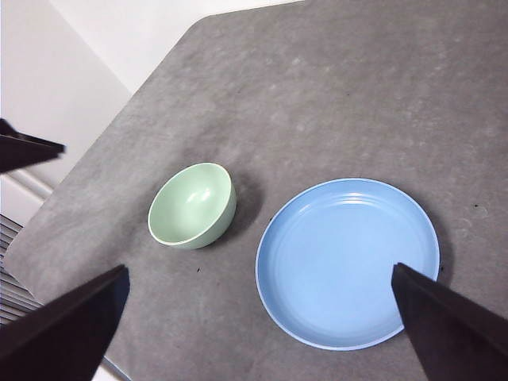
How far do I need to slide sideways to line up with the green bowl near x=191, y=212? Reply in plain English. About 107mm left.
Relative to the gripper, how far over to the left or right is the blue plate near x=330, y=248? Reply in plain English. About 82mm right, I think.
How much does the wrist need to advance for the fingertips to be even with the green bowl? Reply in plain English. The green bowl: 403mm.
Please estimate how far the blue plate lies ahead of the gripper tips along its pointing axis. Reply in plain English. It's 263mm.
